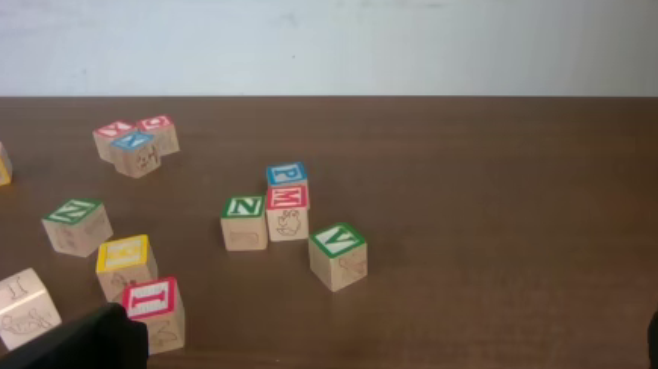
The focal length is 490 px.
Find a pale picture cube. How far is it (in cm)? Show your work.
Pixel: (79, 230)
Endpoints: (68, 202), (90, 255)
Size in the image = sqrt((90 - 68)^2 + (255 - 202)^2) = 57 px
Actual size: about 4.4 cm
Distance from the camera = focal length * actual size / size in the image = 490 * 4.4 / 57 = 37.8 cm
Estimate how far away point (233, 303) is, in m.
0.326
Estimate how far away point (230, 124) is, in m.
0.559
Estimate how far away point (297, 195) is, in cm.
38.2
